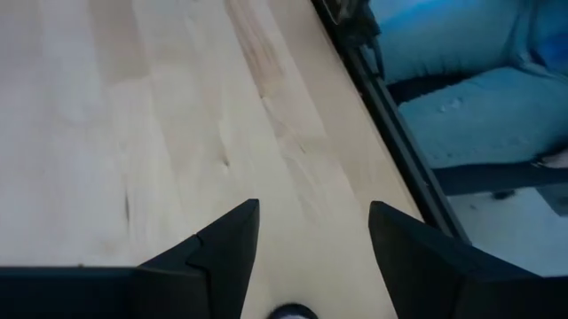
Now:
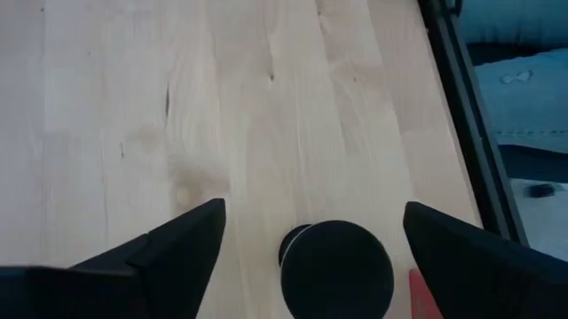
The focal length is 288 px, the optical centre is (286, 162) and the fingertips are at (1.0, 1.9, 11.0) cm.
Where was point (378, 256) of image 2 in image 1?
out of view
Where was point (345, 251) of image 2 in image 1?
out of view
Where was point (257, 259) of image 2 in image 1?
out of view
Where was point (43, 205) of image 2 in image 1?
out of view
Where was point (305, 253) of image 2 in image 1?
out of view
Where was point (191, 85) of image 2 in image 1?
[149, 186]
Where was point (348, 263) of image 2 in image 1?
out of view
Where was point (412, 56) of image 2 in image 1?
[351, 120]
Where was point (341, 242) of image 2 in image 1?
out of view
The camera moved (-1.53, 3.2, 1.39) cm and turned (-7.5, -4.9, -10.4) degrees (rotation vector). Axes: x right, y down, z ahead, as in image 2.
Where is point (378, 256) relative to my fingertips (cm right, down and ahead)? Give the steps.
Same point in image 1: out of view, so can't triangulate
Depth ~ 12.3 cm
Right of the camera = (x - centre x) * depth / focal length = (378 - 286) * 12.3 / 288 = 3.9 cm
Down from the camera = (y - centre y) * depth / focal length = (256 - 162) * 12.3 / 288 = 4.0 cm
Offset = (right, down, depth) - fingertips = (3.9, 4.0, 12.3) - (1.0, 1.9, 11.0) = (2.9, 2.1, 1.3) cm
Between the fingers? no
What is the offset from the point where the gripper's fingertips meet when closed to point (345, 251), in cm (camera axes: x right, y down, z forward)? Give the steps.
Same point in image 1: out of view, so can't triangulate
Depth ~ 12.2 cm
Right of the camera = (x - centre x) * depth / focal length = (345 - 286) * 12.2 / 288 = 2.5 cm
Down from the camera = (y - centre y) * depth / focal length = (251 - 162) * 12.2 / 288 = 3.8 cm
Offset = (right, down, depth) - fingertips = (2.5, 3.8, 12.2) - (1.0, 1.9, 11.0) = (1.5, 1.9, 1.2) cm
Between the fingers? no
